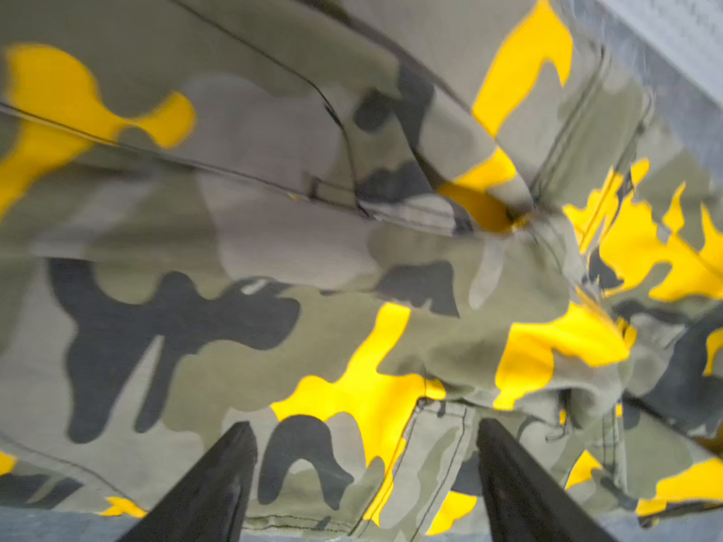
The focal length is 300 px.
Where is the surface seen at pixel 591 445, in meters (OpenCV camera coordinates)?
(0.196, 0.139, 0.263)

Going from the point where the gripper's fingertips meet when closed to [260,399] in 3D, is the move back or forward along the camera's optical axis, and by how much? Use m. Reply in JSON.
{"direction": "forward", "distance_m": 0.083}

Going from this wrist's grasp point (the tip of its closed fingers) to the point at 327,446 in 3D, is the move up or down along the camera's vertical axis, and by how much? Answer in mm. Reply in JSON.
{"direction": "down", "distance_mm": 55}

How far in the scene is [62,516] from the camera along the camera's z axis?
16.8 centimetres

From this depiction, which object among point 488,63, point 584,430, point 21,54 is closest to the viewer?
point 21,54

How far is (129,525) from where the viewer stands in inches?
7.14

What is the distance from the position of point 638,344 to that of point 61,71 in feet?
1.360

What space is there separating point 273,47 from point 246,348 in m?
0.144

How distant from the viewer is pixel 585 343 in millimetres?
189

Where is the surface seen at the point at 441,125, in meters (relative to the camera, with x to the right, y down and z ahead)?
(0.044, -0.076, 0.169)

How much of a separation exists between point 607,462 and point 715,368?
13.0 cm

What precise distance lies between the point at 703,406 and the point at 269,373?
369 millimetres

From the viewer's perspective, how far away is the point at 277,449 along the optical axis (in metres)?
0.186

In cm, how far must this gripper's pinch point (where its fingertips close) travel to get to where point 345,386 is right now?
9.7

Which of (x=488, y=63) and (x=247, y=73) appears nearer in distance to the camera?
(x=247, y=73)

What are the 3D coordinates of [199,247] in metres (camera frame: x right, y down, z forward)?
(-0.077, -0.010, 0.145)

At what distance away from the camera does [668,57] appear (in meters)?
0.223

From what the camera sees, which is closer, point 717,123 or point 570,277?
point 570,277

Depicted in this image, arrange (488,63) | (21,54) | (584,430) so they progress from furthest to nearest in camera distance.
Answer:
(584,430) → (488,63) → (21,54)

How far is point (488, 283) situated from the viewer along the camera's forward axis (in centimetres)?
16.1

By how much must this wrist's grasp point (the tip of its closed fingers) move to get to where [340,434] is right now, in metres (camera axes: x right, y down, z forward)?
(-0.012, 0.048, 0.102)

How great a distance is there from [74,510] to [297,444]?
0.406 ft

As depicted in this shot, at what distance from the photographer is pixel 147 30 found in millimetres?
128

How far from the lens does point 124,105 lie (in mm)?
132

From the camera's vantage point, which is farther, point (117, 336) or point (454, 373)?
point (454, 373)

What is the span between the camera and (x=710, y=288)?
286mm

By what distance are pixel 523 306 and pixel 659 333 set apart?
212 millimetres
